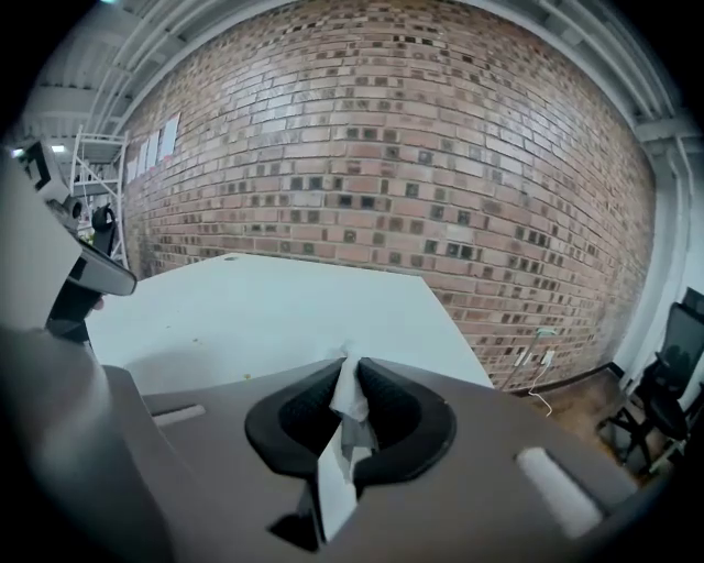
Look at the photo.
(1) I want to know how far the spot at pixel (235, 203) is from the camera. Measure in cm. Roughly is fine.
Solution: 60cm.
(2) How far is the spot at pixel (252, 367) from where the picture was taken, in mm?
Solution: 156mm.
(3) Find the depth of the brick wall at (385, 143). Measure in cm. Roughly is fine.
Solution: 46cm.
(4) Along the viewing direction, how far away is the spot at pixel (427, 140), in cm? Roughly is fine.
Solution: 44cm.
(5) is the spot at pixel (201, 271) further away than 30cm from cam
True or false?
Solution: True.
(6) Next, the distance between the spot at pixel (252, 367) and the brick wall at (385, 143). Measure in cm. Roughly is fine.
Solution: 67cm.
